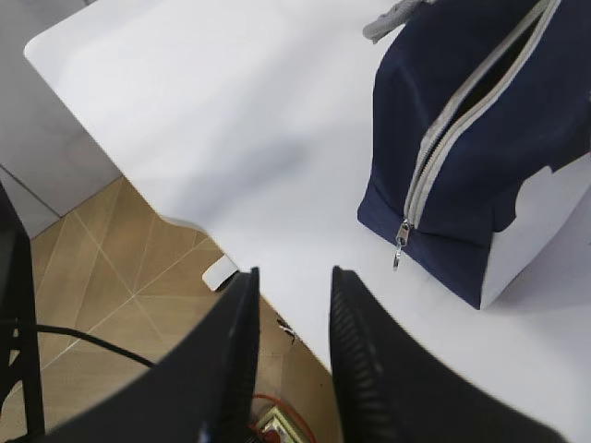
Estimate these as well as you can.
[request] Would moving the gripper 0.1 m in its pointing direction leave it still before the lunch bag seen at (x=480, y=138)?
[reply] yes
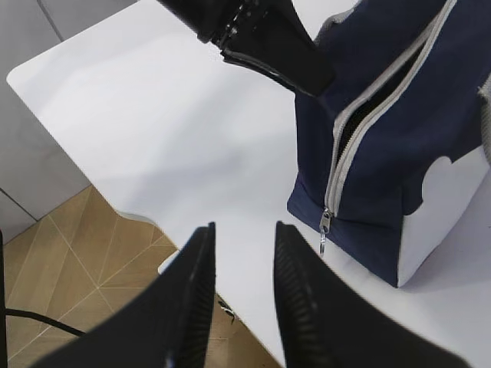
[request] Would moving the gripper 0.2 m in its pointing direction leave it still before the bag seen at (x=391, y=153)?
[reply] no
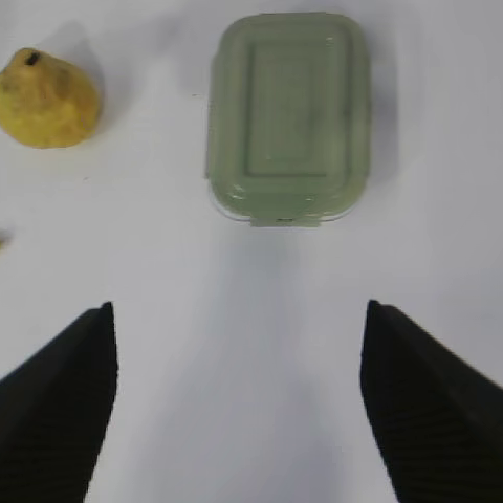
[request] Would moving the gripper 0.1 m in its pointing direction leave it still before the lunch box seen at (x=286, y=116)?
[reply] yes
